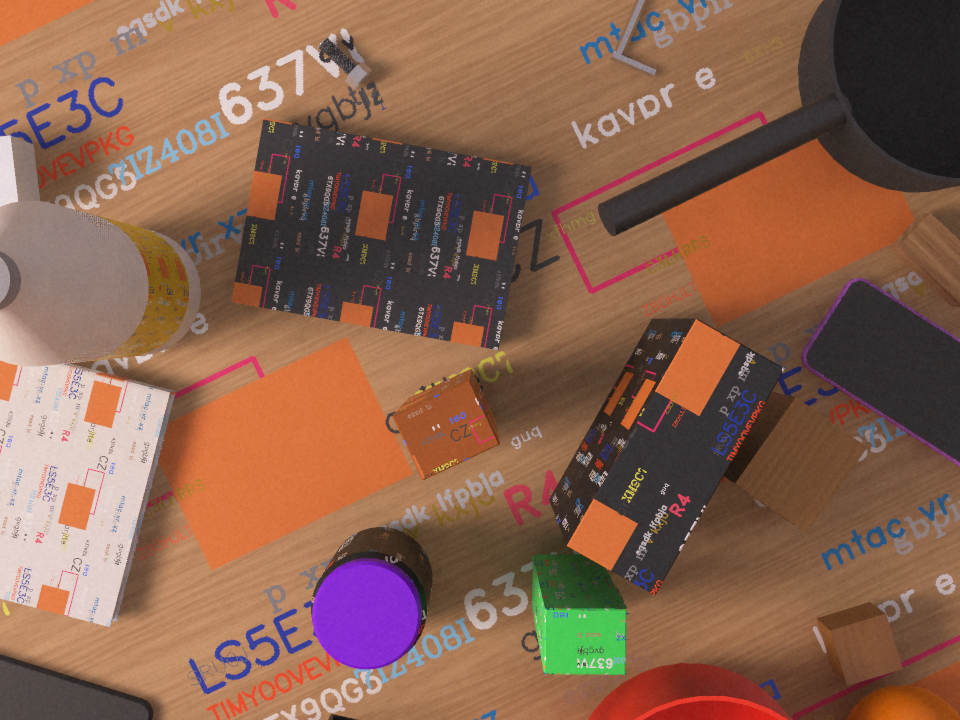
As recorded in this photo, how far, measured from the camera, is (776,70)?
0.973 meters

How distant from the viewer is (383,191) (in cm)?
95.3

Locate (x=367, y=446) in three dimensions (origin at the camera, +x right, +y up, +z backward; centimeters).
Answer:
(-7.8, -6.0, -98.1)

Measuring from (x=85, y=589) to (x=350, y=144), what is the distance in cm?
35.4

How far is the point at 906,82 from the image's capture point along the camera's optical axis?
3.181ft

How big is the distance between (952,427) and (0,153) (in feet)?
2.196

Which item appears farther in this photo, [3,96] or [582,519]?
[3,96]

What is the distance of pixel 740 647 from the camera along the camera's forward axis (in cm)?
98.5

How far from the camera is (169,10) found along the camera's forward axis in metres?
0.972

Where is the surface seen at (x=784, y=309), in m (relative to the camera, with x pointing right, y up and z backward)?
(0.212, 0.035, -0.978)

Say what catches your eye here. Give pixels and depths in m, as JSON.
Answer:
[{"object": "block", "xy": [793, 460], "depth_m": 0.894}, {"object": "box", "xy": [660, 447], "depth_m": 0.778}]

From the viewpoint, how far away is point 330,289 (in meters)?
0.955

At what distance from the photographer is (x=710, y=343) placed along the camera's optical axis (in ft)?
2.547

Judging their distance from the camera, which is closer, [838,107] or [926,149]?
[838,107]

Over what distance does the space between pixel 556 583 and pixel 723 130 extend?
0.337 m

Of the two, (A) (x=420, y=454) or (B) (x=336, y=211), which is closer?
(A) (x=420, y=454)

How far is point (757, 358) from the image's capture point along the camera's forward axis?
77.6 cm

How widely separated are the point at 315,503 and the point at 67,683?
0.212m
